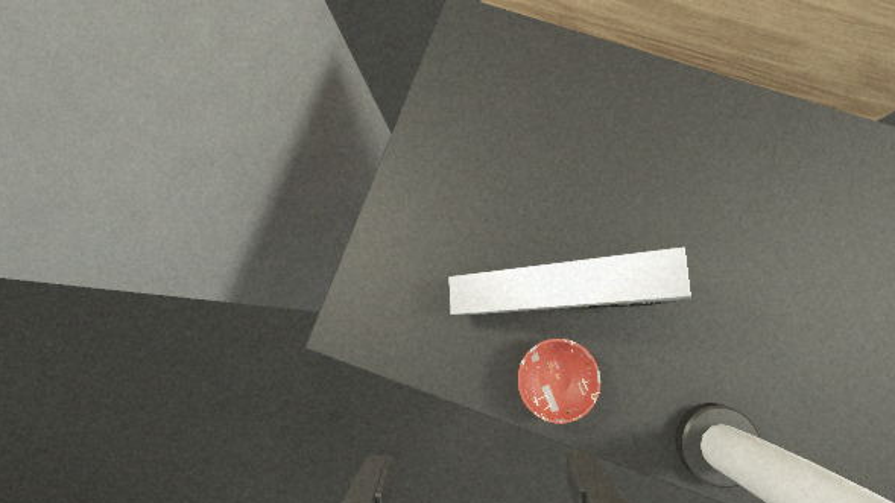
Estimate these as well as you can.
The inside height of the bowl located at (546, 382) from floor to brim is 3 centimeters.
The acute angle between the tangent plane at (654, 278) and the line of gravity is 64°.
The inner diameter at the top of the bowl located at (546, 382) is 9 centimeters.
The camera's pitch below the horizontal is 77°.
